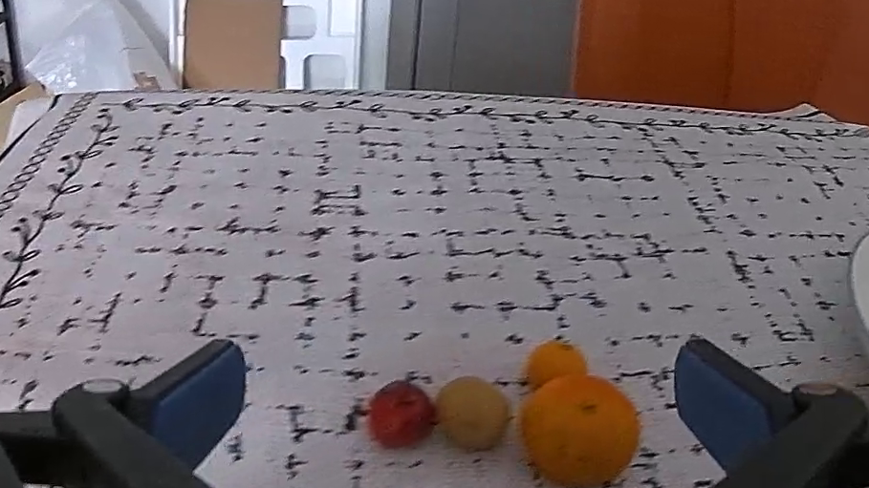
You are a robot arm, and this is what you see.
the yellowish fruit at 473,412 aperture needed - 2.6 cm.
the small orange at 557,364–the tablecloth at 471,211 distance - 12.8 cm.
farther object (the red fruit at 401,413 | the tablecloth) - The tablecloth.
